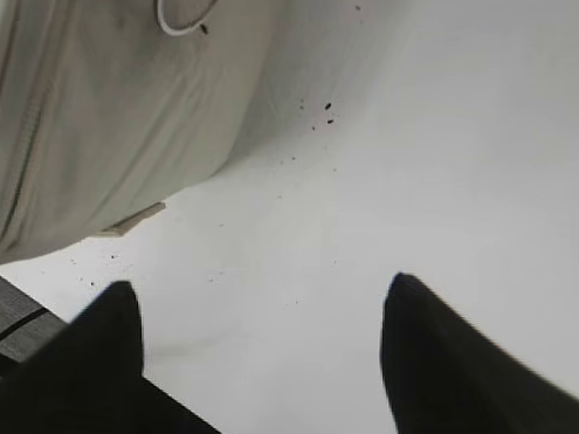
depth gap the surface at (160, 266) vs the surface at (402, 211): 2 inches.
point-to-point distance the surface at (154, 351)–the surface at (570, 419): 11 inches.
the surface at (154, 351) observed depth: 12 inches.
